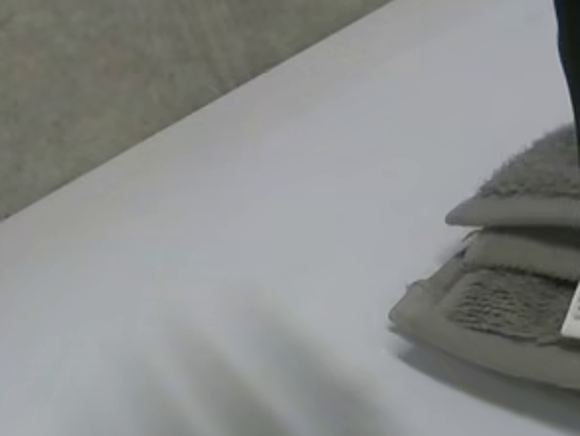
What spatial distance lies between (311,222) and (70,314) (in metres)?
0.144

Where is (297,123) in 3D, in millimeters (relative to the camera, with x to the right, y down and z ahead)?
(5, -67, 546)

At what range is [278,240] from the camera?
39.9 centimetres

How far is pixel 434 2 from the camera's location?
0.682 m

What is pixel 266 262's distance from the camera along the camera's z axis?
384 mm

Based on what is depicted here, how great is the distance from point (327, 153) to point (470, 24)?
182mm

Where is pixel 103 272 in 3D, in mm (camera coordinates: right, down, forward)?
(-110, 32, 460)

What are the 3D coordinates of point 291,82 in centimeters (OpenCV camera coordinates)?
(0.2, -11.4, 64.9)

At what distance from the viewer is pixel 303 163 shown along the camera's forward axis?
0.475 meters

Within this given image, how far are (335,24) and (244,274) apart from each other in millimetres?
421

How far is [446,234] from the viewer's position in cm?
34.0

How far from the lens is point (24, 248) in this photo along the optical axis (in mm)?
560

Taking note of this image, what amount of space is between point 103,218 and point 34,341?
0.143 meters

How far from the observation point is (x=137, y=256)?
46.1 cm

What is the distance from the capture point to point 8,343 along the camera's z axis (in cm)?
42.8

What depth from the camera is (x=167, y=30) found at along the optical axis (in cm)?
67.4
